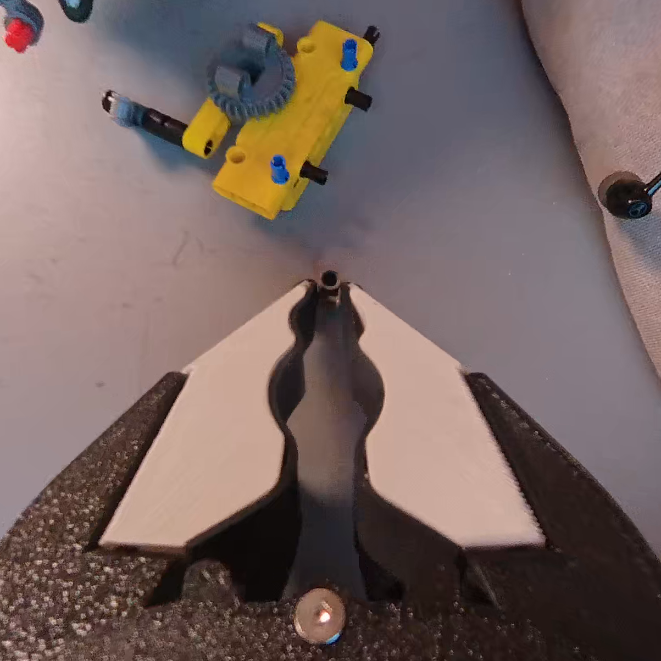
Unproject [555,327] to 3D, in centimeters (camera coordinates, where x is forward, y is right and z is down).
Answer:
(16.4, 8.4, -0.1)

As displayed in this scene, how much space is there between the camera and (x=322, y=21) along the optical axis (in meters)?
0.157

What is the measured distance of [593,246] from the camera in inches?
6.74

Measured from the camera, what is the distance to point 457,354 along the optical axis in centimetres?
15.8

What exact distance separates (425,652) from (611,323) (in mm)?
157

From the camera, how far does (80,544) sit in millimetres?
63

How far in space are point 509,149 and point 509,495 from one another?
0.148 m

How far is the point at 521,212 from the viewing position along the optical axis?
0.170 m

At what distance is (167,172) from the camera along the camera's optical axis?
0.514ft

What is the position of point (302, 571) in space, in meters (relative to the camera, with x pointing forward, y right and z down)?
(0.140, -0.009, 0.077)

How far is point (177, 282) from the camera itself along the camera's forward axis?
151mm

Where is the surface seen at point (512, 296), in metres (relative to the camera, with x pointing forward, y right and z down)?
(0.164, 0.068, -0.013)

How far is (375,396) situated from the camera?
9.8cm

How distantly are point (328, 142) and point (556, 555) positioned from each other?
0.143 meters

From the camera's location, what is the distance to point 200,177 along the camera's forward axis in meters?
0.158
